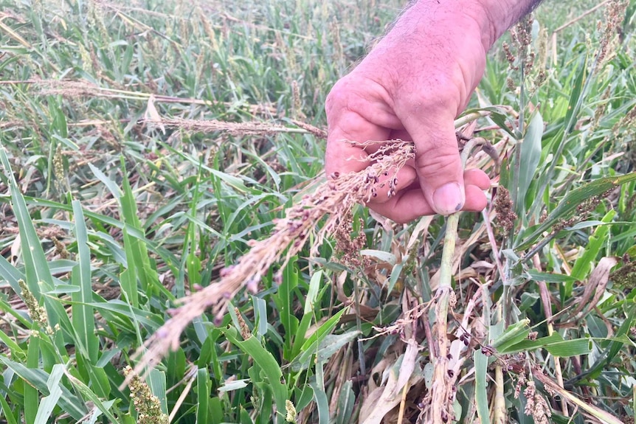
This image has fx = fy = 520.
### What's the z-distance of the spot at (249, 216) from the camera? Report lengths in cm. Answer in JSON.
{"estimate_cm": 77}

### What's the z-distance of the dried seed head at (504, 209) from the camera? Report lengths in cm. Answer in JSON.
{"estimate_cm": 47}

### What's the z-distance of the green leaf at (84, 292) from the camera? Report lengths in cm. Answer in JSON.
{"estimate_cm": 55}

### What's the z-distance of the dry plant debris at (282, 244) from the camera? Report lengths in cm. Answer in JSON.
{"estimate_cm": 30}

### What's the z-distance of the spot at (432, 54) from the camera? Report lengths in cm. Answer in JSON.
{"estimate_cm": 55}

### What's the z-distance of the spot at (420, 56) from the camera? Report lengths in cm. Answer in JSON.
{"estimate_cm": 55}

